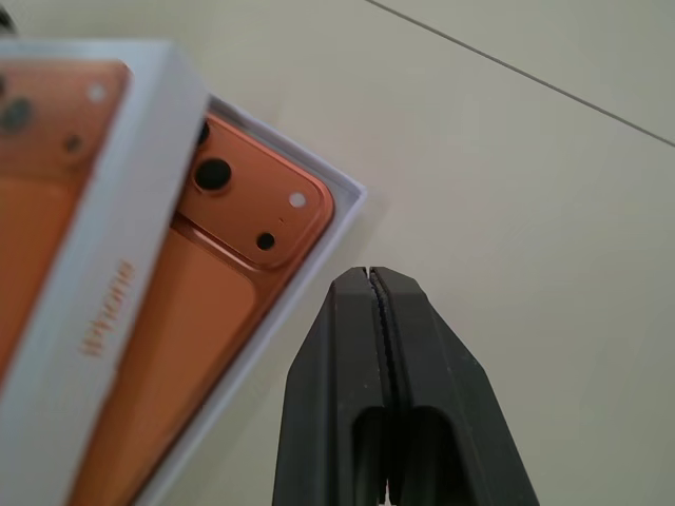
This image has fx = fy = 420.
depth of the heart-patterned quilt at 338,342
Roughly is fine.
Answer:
not in frame
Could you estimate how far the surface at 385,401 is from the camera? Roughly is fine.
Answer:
6 cm
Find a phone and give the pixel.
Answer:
253,211
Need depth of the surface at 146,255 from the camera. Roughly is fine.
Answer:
15 cm
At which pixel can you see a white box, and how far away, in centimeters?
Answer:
348,197, 18 cm
